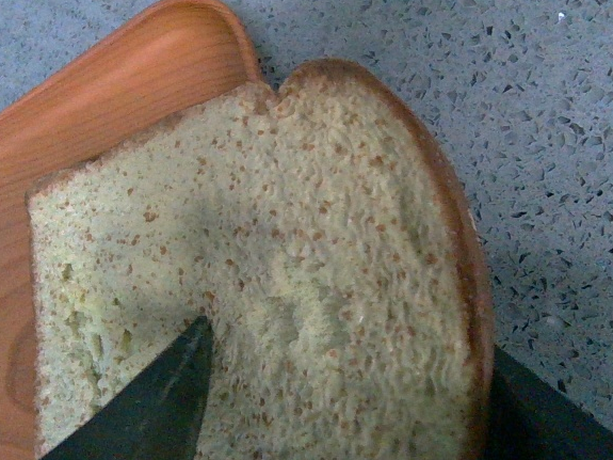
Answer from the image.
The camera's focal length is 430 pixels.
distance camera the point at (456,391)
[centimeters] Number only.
7.1
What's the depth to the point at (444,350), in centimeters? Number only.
7.2
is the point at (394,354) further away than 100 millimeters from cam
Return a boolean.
false
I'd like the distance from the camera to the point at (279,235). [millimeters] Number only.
91
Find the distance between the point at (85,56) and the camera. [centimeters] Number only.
15.8
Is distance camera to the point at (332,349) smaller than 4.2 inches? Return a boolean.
true
